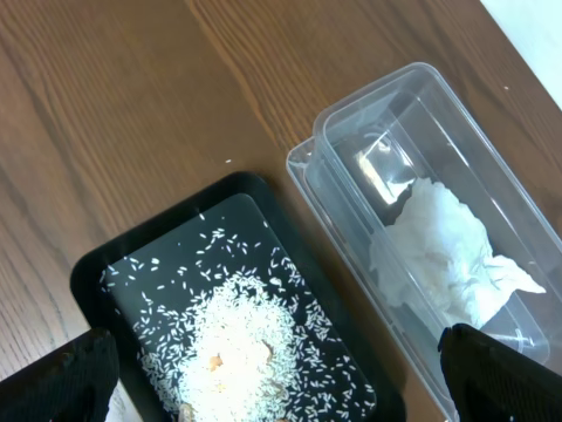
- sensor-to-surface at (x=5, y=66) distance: 38.0 cm
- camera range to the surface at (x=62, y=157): 37.0 cm
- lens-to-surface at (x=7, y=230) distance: 34.6 cm
